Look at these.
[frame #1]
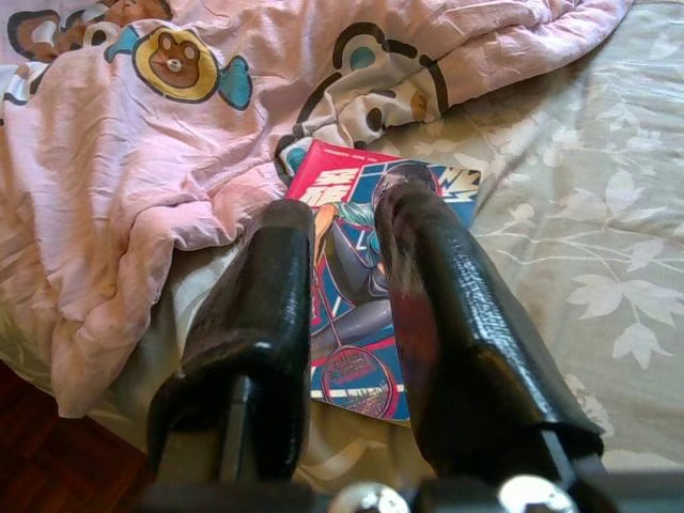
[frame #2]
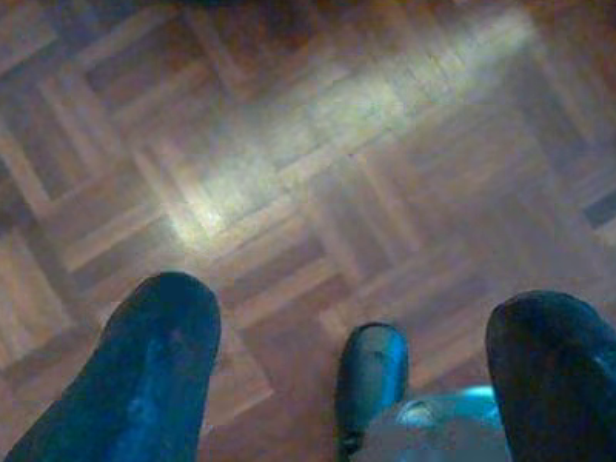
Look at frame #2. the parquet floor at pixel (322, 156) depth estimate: 0.672 m
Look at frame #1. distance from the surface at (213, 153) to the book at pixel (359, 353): 0.215 m
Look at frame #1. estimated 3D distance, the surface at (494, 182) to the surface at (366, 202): 0.110 m
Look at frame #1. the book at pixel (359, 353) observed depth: 0.270 m
